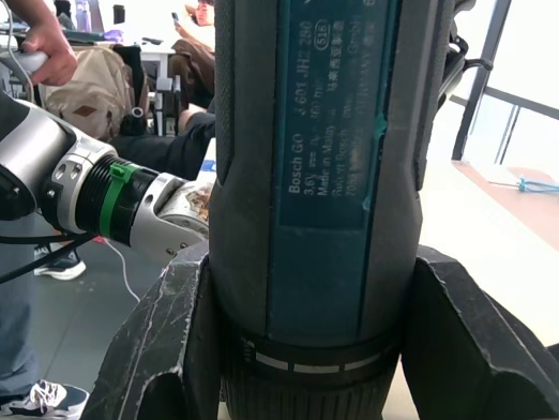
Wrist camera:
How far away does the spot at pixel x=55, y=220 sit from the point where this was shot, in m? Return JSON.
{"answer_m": 0.284}
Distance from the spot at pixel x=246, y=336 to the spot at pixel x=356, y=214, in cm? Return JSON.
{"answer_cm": 3.0}
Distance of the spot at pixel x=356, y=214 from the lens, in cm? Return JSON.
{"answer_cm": 6.3}
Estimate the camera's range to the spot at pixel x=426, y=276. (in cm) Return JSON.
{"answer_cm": 7.2}
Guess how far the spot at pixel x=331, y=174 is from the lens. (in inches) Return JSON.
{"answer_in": 2.4}
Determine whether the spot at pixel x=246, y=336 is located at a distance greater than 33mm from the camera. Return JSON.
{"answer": true}
